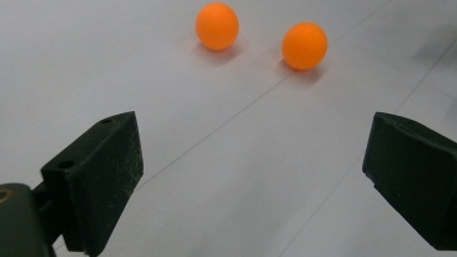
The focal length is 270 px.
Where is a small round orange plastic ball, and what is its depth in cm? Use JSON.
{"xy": [305, 44], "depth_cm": 22.7}
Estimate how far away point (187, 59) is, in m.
0.25
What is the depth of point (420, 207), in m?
0.08
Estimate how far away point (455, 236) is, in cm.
7.0
